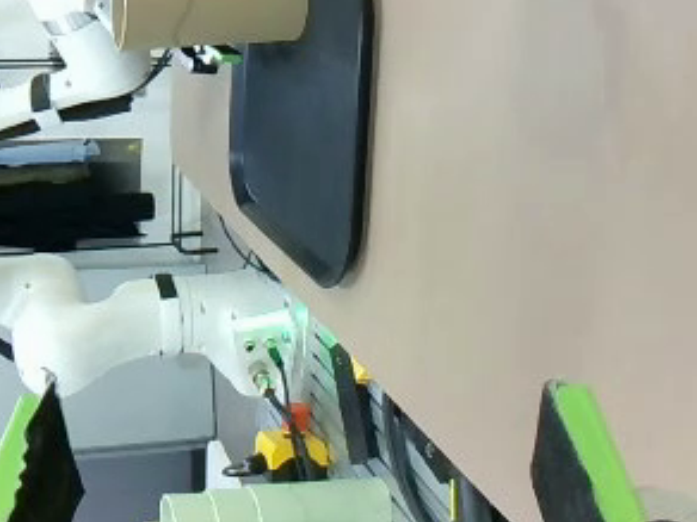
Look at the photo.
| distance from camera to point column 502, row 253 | 46.6 cm |
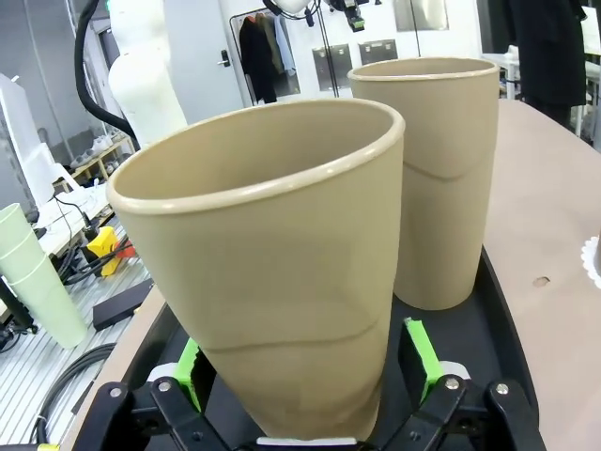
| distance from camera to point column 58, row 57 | 230.3 cm |
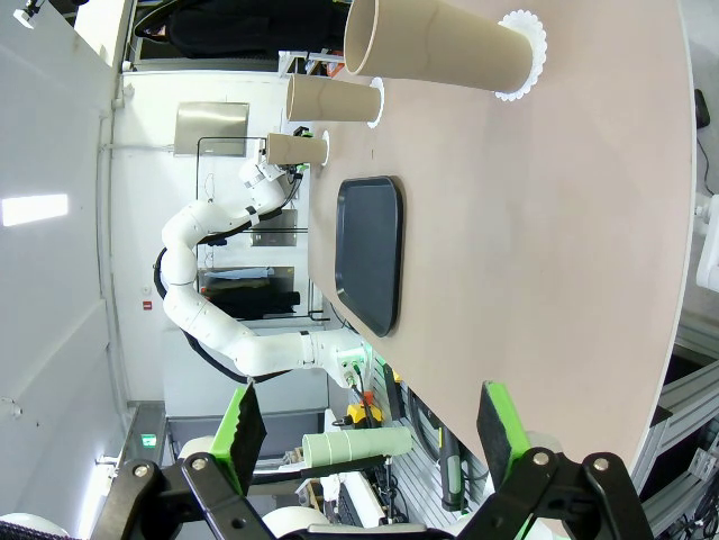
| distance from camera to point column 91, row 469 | 290.0 cm |
